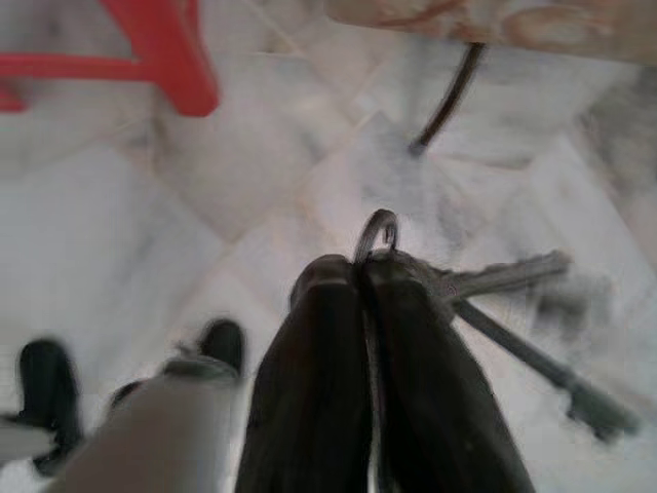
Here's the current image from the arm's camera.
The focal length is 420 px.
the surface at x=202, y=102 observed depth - 62.8 centimetres.
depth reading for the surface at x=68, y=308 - 61.6 centimetres.
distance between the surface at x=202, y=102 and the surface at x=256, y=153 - 11.0 centimetres.
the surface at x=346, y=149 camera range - 68.6 centimetres.
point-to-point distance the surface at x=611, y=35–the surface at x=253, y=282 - 55.1 centimetres.
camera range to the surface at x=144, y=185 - 64.2 centimetres.
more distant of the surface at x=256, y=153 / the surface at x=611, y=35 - The surface at x=256, y=153.
